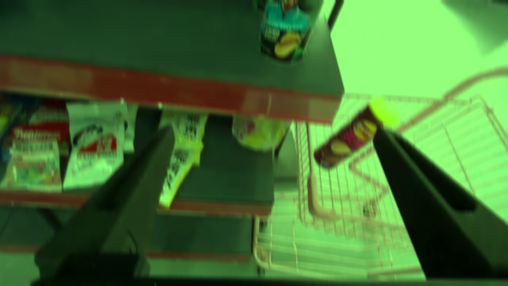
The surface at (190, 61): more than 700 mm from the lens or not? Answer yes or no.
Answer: No.
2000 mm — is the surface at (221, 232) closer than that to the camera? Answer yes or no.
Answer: Yes.
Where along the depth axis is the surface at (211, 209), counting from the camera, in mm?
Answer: Approximately 663 mm.
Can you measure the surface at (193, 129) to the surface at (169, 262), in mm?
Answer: It's about 579 mm.
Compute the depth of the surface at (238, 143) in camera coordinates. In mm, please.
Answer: Depth: 750 mm.
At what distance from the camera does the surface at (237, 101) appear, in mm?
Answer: That's 311 mm.
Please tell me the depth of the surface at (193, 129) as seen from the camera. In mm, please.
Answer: Around 730 mm.
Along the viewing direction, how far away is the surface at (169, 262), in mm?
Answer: 997 mm or so.
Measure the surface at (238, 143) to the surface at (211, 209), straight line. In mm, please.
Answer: Around 200 mm, point to point.
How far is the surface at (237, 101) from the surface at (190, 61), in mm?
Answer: I get 72 mm.
